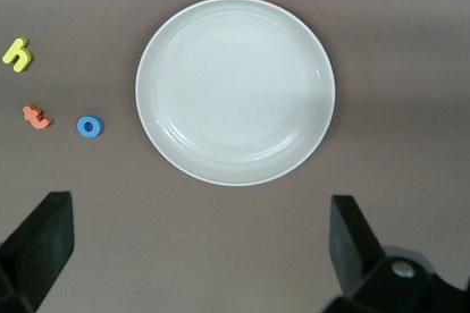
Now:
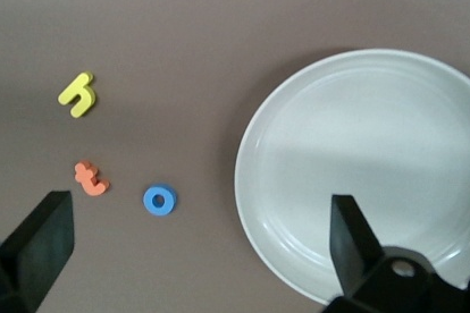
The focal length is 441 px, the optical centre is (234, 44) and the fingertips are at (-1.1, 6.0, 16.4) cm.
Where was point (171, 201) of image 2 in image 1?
[97, 125]
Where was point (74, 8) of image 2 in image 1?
out of view
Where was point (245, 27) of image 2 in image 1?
out of view
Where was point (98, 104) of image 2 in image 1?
[33, 60]
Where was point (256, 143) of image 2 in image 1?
[149, 74]
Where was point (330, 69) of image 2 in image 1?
[194, 15]
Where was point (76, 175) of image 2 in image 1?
[25, 115]
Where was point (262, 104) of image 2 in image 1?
[147, 45]
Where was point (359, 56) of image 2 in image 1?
[214, 2]
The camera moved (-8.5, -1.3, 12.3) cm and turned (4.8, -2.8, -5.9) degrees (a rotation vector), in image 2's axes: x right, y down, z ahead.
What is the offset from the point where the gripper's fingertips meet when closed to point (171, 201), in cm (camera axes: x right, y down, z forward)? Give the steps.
Match in image 1: (97, 125)
Lens distortion: small
Without the rotation = (97, 125) rotated by (-4.8, 2.8, 5.9) degrees = (109, 149)
Parallax in x = 109 - 171 = -62 px
Pixels from centre = 109 - 234 = -125 px
Depth = (focal length · move right - pixels from centre · move ahead) / parallax = (441 · (-8.5) - (-125) · 12.3) / (-62) = (-3748.5 - (-1537.5)) / (-62) = -2211 / (-62) = 35.7 cm
Right of the camera = (x - centre x) · depth / focal length = (171 - 234) · 35.7 / 441 = -5.1 cm
Down from the camera = (y - centre y) · depth / focal length = (201 - 44) · 35.7 / 441 = 12.7 cm
From the fingertips = (right, down, depth) - fingertips = (-5.1, 12.7, 35.7) - (-1.1, 6.0, 16.4) = (-4.0, 6.7, 19.3) cm
Would closing now pinch that exact spot? no
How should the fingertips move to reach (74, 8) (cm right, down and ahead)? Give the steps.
Match in image 1: out of view, so can't triangulate
Estimated depth ≈ 34.8 cm
Right of the camera = (x - centre x) · depth / focal length = (74 - 234) · 34.8 / 441 = -12.6 cm
Down from the camera = (y - centre y) · depth / focal length = (8 - 44) · 34.8 / 441 = -2.8 cm
From the fingertips = (right, down, depth) - fingertips = (-12.6, -2.8, 34.8) - (-1.1, 6.0, 16.4) = (-11.5, -8.8, 18.4) cm
Would closing now pinch that exact spot? no
